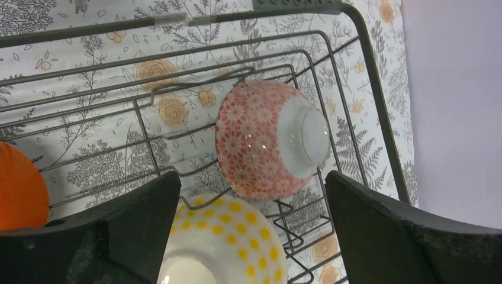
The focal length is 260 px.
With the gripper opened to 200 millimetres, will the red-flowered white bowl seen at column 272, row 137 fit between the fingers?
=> yes
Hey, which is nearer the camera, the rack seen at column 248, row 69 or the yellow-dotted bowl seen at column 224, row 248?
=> the yellow-dotted bowl
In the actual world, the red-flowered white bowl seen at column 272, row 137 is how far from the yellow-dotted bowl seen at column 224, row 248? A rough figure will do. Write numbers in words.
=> eighty-six millimetres
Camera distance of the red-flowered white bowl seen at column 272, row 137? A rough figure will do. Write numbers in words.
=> one hundred ninety-two millimetres
